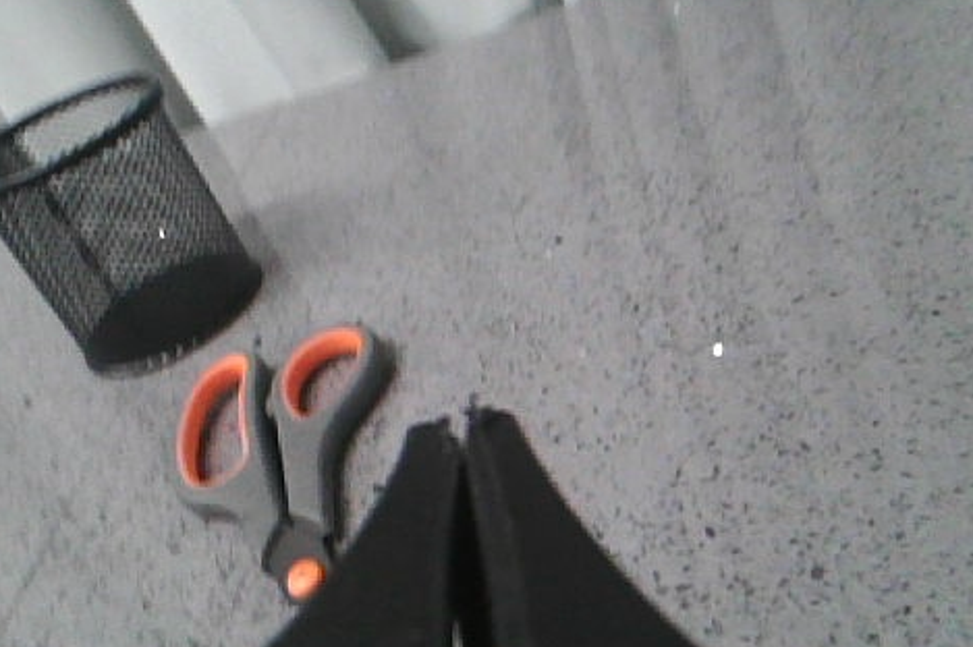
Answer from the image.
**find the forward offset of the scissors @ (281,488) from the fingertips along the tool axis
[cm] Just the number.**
16.3

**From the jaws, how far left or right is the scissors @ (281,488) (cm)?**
left 5.5

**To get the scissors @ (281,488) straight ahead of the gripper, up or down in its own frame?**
down

